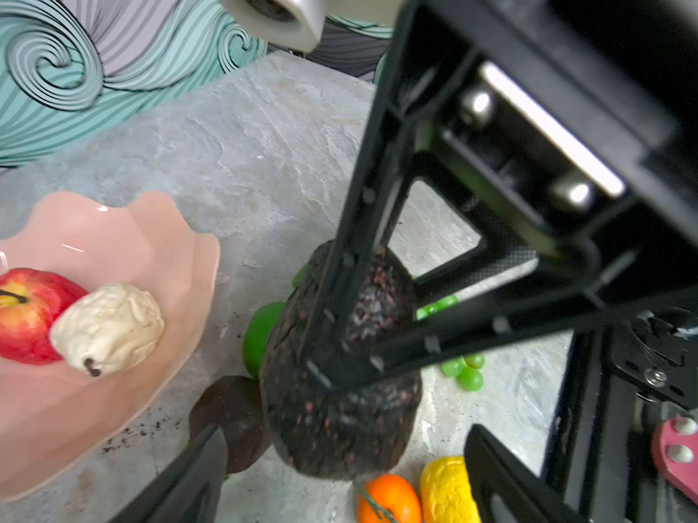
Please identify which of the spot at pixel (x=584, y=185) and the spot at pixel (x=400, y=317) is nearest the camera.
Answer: spot at pixel (x=584, y=185)
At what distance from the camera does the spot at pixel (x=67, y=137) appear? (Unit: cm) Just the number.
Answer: 46.8
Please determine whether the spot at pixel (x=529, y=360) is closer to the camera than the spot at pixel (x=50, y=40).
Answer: yes
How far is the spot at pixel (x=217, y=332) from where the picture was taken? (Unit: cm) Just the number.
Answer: 28.4
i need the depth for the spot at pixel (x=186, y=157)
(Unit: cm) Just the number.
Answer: 44.6
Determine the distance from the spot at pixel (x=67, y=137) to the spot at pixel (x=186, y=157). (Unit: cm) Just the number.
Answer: 20.9
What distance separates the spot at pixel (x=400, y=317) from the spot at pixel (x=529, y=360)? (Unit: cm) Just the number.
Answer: 27.0
